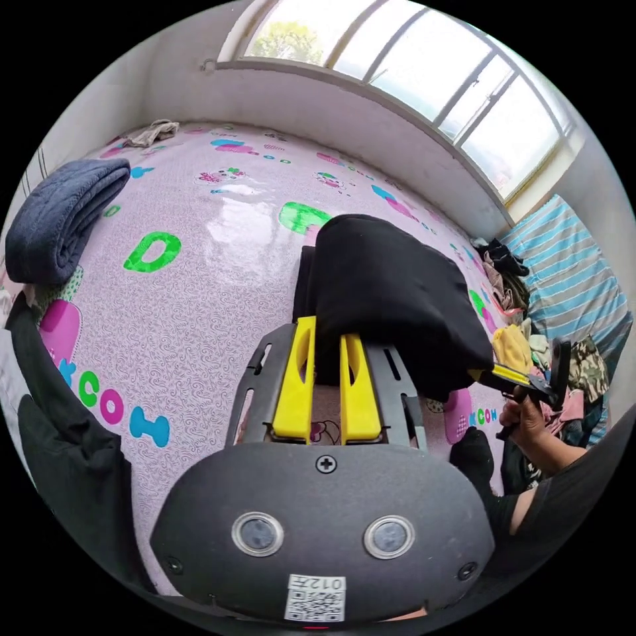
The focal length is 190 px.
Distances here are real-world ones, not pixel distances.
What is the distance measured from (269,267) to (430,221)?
3.535 ft

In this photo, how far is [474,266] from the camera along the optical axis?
917 mm

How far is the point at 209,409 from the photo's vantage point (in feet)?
0.590

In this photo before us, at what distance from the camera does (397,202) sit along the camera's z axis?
0.792m

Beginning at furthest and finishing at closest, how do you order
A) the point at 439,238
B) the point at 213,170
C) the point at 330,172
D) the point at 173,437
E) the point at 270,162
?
1. the point at 439,238
2. the point at 330,172
3. the point at 270,162
4. the point at 213,170
5. the point at 173,437

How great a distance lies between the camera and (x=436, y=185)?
3.523 ft

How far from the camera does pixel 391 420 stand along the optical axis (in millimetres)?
64

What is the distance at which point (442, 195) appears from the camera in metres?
1.134

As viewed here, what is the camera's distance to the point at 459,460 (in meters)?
0.232

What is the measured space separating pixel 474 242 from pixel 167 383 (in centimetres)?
208.0

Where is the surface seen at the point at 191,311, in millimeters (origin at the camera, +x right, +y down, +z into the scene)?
(-175, -15, 219)

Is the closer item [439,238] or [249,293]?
[249,293]

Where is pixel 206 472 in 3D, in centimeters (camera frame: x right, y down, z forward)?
(-3.6, 4.7, 4.0)

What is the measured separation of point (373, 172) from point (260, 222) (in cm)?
113.2

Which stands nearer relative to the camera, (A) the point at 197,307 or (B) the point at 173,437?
(B) the point at 173,437

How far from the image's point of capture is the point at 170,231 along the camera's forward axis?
258 mm

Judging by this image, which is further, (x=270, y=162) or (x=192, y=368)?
(x=270, y=162)

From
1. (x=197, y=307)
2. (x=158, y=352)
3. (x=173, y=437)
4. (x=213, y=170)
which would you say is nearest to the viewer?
(x=173, y=437)

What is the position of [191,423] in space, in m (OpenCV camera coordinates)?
(-0.147, 0.115, 0.164)

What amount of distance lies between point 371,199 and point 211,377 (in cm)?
82.1

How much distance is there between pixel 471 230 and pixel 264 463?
2.227m

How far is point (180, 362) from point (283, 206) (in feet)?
1.345

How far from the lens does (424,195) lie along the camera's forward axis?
118.6 cm
